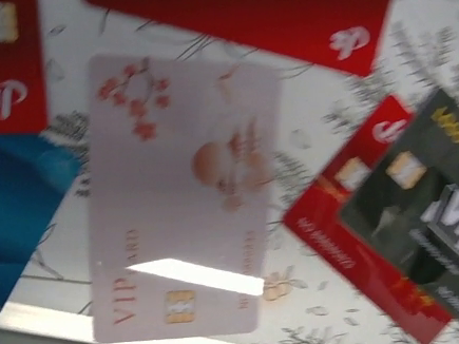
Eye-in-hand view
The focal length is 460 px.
Operator: Estimate the pale pink card @ (183, 113)'s real width, not how big it looks in the image. Use centimetres. Reply in plain English.
Robot: Width-wise, the pale pink card @ (183, 113) comes in at 5.3 cm.
Operator: The black Vip card @ (443, 210) is how far from the camera? Use centimetres. Reply in plain English.
Robot: In camera coordinates, the black Vip card @ (443, 210) has a depth of 15.9 cm.
Operator: What's the real length of the pale pink card @ (183, 113), longest dimension? Use centimetres. Reply in plain English.
Robot: The physical length of the pale pink card @ (183, 113) comes to roughly 8.5 cm.
